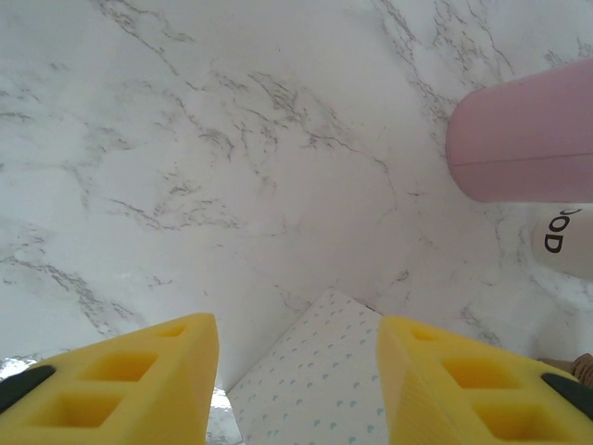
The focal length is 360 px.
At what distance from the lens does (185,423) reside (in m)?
0.072

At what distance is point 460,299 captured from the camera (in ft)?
1.119

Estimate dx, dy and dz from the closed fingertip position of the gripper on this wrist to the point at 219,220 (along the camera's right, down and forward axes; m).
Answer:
(-0.053, -0.031, 0.154)

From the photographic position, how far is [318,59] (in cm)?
26.8

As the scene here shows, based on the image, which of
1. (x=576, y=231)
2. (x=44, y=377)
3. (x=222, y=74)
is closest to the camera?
(x=44, y=377)

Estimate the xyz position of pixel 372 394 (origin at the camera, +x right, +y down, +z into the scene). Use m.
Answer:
(0.038, 0.084, 0.176)

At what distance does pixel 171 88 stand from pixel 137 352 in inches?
7.94

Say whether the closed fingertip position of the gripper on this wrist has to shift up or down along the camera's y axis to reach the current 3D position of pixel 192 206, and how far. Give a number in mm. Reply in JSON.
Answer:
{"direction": "up", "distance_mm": 40}

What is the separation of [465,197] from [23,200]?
34.0 cm

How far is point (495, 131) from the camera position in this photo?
0.909ft

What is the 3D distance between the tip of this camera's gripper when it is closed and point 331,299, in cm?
18.0

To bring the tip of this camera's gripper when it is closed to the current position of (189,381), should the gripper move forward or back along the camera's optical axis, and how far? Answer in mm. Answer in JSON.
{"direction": "back", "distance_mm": 22}

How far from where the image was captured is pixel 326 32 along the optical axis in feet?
0.883

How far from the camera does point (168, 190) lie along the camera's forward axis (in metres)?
0.235

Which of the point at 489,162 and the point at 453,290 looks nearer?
the point at 489,162

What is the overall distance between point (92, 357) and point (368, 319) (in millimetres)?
180

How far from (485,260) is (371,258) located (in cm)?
13.3

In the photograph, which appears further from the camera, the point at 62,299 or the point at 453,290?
the point at 453,290

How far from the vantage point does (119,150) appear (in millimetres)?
223

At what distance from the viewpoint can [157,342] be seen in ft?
0.243

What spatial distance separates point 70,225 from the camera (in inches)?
8.49

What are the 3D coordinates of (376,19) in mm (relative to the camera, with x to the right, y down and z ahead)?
(65, -160, 285)

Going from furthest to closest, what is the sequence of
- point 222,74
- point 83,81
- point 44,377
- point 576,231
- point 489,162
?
1. point 576,231
2. point 489,162
3. point 222,74
4. point 83,81
5. point 44,377

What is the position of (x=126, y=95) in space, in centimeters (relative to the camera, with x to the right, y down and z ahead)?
(-10.4, -7.8, 22.2)

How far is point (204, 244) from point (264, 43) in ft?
0.480

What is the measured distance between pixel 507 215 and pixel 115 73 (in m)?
0.360
